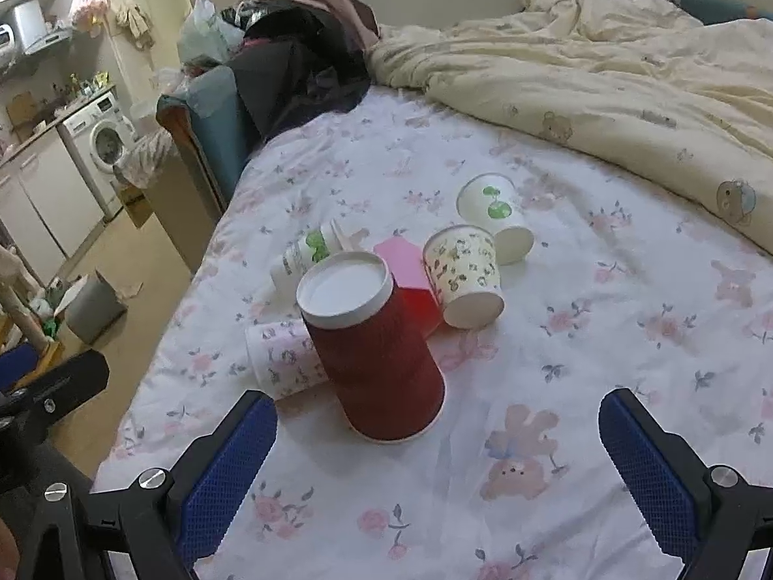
Please work out how wide the white patterned cup at x=462, y=268 is.
Answer: I'd say 0.057 meters.
farther from camera: the red ribbed paper cup at x=382, y=371 or the cream quilt at x=741, y=118?
Answer: That would be the cream quilt.
Judging by the image, how wide do you think the red ribbed paper cup at x=382, y=371 is?
Answer: 0.064 meters wide.
Whats the length of the white patterned cup at x=462, y=268
Answer: around 0.090 meters
How far is the white patterned cup at x=462, y=268 from where the picture was taken?
Answer: That's 0.329 meters.
